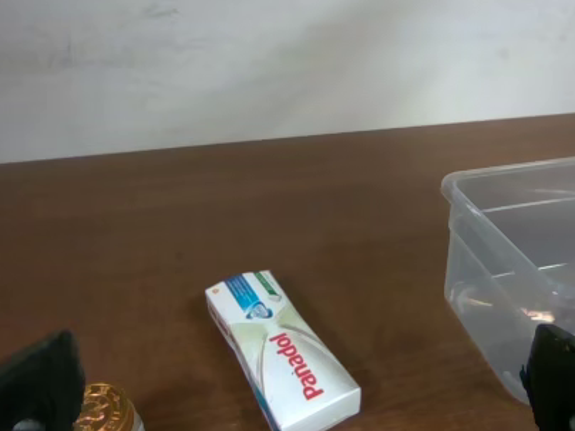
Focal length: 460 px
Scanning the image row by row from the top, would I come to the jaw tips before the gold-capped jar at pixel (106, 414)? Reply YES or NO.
YES
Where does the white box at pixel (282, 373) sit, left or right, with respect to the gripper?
left
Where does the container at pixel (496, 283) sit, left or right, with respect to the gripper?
right
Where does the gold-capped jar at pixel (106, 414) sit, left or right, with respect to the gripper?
left
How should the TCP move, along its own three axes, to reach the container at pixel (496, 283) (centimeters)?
right by 11 cm, then down by 10 cm, then forward by 15 cm
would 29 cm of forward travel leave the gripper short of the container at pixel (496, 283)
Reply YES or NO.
NO
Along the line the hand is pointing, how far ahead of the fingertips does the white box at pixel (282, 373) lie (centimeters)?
12 cm
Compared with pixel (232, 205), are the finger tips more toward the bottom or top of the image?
bottom
